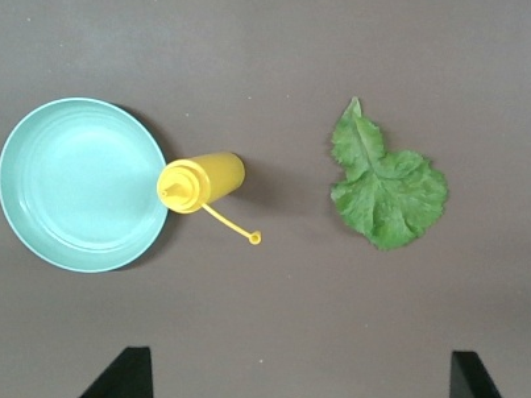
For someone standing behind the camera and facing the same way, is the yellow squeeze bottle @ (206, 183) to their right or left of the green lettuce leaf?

left

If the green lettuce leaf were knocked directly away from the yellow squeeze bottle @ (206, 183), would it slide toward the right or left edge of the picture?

right

